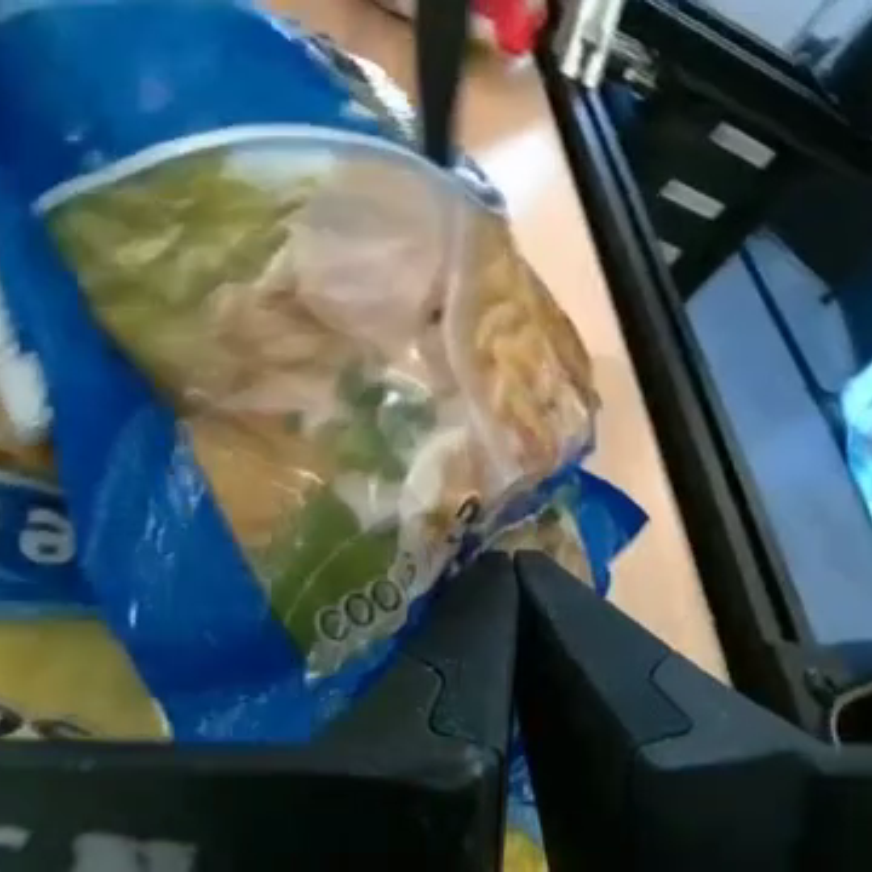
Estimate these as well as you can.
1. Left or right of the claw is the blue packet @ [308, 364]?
Left.
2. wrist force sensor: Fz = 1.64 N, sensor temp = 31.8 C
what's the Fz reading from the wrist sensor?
The wrist sensor reads Fz at 1.64 N.
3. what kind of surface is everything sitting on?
A light tan, wood-coloured surface.
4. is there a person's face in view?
No, none visible.
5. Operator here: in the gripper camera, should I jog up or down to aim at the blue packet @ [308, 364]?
Up.
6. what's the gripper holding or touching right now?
The jaws look closed and are right up against a packet, but I can't tell if they're gripping it.
